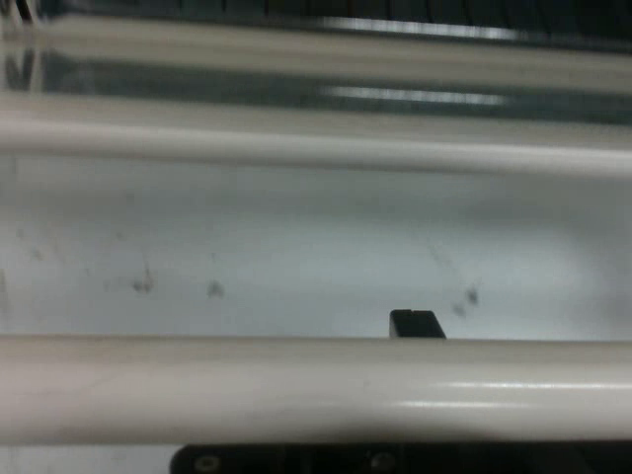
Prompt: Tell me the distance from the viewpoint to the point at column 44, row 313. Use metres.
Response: Close to 0.282m.

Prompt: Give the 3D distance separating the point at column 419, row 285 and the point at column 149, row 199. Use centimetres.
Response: I get 15.0cm.

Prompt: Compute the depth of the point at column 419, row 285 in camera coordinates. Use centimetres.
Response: Roughly 31.3cm from the viewpoint.

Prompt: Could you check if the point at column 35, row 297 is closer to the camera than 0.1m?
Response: no

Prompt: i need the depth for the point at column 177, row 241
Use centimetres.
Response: 30.9cm, roughly.

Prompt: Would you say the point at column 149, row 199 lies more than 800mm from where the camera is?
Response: no

